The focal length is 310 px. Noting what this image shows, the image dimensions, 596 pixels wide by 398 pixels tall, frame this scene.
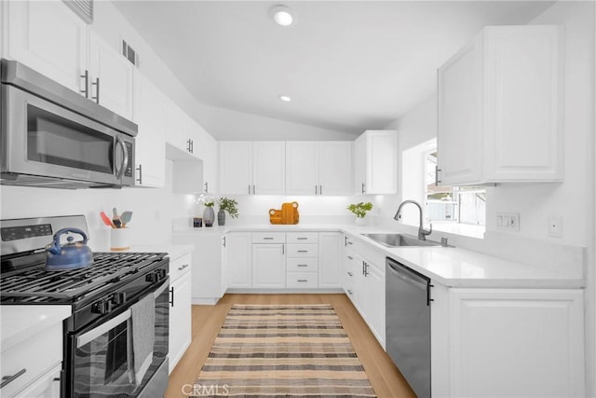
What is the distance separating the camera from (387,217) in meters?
4.18

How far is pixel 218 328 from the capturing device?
304 centimetres

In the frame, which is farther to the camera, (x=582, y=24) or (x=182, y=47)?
(x=182, y=47)

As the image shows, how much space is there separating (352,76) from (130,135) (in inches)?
79.2

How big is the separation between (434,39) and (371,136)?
6.37ft

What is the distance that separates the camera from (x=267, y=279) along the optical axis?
419cm

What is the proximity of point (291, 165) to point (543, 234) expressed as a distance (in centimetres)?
336

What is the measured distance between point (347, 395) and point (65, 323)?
1686 mm

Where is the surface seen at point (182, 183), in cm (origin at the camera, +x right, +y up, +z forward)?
(-142, 19, 377)

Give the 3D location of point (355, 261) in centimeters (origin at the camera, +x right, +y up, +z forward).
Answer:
(64, -70, 344)

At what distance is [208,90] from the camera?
13.5 ft

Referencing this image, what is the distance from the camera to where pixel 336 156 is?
468 centimetres

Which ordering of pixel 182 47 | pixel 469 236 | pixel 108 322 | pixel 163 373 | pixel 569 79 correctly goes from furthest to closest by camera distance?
pixel 182 47
pixel 469 236
pixel 163 373
pixel 569 79
pixel 108 322

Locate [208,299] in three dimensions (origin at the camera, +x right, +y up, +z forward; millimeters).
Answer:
(-1101, -1232, 3770)

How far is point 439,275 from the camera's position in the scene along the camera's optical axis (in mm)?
1534

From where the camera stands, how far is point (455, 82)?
187 cm

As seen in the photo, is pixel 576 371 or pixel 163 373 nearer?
pixel 576 371

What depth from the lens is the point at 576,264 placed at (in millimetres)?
1484

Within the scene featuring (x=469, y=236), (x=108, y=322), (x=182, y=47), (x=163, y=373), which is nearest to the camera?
(x=108, y=322)

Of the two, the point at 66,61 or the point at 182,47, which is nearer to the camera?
the point at 66,61

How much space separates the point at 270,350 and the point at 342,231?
1956 millimetres

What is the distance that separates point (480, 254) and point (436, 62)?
4.87 ft

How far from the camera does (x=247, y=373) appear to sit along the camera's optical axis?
2256mm
